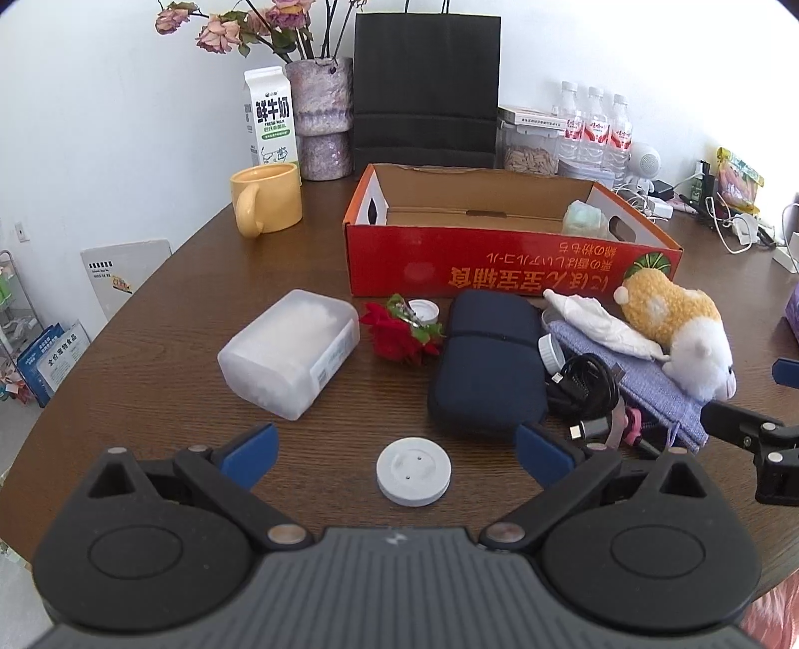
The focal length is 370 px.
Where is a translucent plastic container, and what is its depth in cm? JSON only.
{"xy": [290, 352], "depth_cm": 21.8}
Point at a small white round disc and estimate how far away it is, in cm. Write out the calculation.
Pixel: (413, 471)
Opposite edges: (375, 472), (451, 472)
Size in the image = 451 − 375 = 76 px
Real size ≈ 4.1 cm
Distance from the camera = focal length × real size / size in the image = 370 × 4.1 / 76 = 20.0 cm
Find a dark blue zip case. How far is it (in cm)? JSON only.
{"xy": [487, 365], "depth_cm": 22.5}
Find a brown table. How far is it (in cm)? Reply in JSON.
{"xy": [150, 390], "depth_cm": 24.4}
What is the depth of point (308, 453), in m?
0.21
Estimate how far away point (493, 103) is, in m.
0.54
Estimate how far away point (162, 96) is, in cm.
62.3
